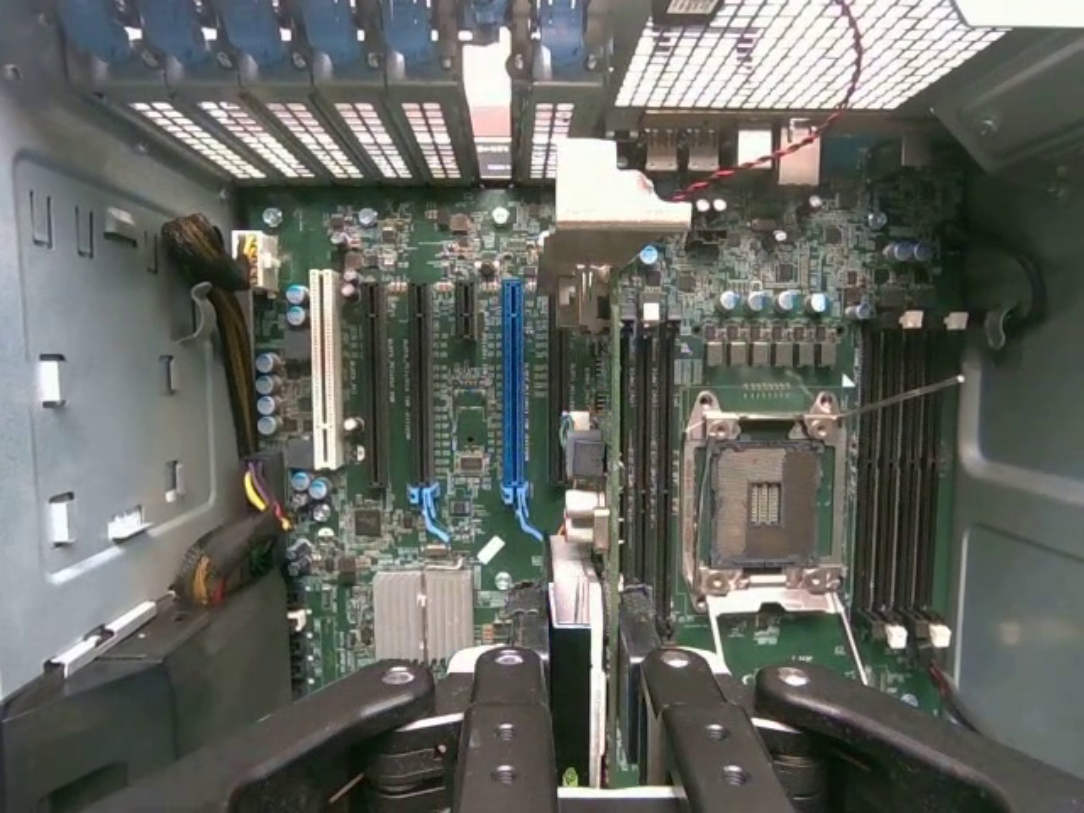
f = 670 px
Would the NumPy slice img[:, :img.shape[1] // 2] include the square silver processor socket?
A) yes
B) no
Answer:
B
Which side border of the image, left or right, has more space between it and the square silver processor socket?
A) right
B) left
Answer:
B
